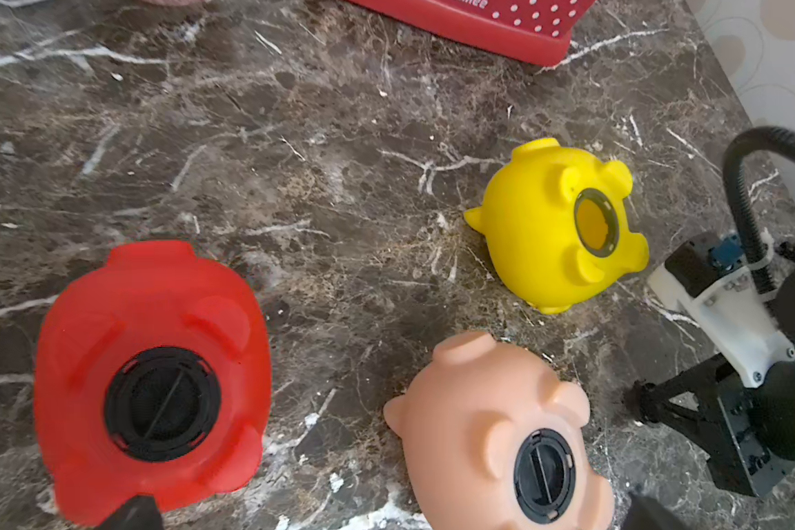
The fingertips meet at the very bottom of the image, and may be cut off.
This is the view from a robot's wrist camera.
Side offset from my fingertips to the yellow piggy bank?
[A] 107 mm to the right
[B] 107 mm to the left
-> [A]
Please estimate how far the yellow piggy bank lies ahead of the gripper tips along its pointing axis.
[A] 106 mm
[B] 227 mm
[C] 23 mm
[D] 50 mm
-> [B]
